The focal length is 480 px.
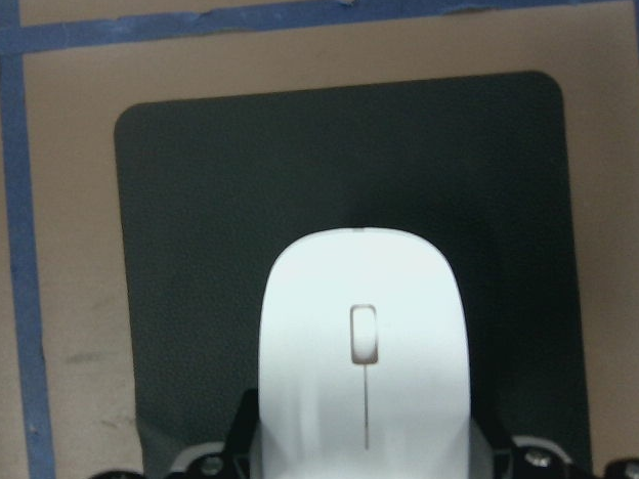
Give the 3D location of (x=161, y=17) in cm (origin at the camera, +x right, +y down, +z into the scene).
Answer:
(-5.8, -8.1, 17.4)

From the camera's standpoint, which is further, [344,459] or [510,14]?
[510,14]

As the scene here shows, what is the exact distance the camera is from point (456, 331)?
129 mm

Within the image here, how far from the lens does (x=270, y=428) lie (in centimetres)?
12.7

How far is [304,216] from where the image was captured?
0.563 ft

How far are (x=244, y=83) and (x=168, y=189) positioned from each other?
4.8cm

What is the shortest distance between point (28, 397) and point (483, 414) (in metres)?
0.158

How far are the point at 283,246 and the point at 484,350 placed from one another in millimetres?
82

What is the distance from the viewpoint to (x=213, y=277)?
0.172 meters

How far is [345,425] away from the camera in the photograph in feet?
0.412

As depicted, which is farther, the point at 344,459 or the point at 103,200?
the point at 103,200

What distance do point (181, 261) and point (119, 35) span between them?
86 millimetres

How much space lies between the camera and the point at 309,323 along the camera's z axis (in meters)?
0.127

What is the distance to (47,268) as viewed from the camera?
174 mm

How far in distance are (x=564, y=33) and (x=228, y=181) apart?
13.3 centimetres

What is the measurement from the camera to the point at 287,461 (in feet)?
0.419

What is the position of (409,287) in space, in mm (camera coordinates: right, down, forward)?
(24, 13, 128)

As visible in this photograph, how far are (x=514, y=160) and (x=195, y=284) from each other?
0.405ft

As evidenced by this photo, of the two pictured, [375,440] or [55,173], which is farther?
[55,173]

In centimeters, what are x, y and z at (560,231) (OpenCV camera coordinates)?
(8.7, -0.3, 17.0)

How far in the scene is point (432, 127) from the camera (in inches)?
6.74
